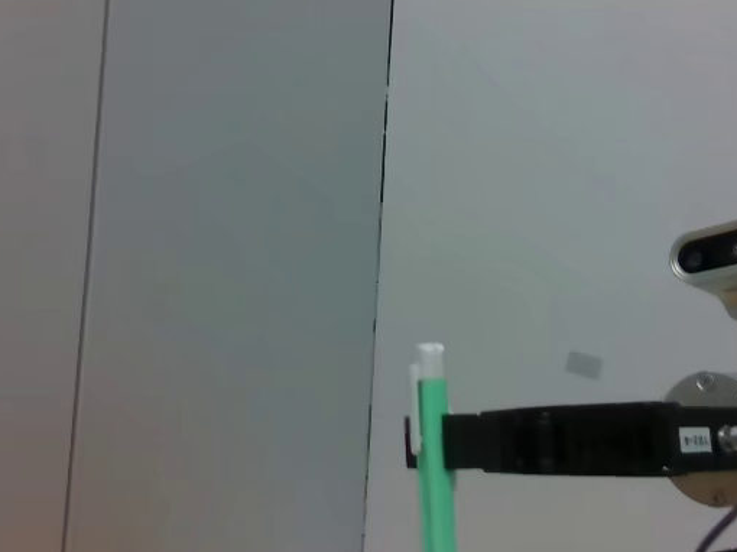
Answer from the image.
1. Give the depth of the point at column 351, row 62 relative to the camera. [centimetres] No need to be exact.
~83 centimetres
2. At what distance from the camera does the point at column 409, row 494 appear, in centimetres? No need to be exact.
~88 centimetres
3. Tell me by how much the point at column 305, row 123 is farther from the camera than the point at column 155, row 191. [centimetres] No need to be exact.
~19 centimetres
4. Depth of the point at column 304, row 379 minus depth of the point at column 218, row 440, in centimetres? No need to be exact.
~12 centimetres
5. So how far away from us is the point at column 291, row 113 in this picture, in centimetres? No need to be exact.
~73 centimetres
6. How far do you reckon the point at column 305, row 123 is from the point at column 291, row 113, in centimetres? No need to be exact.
~3 centimetres
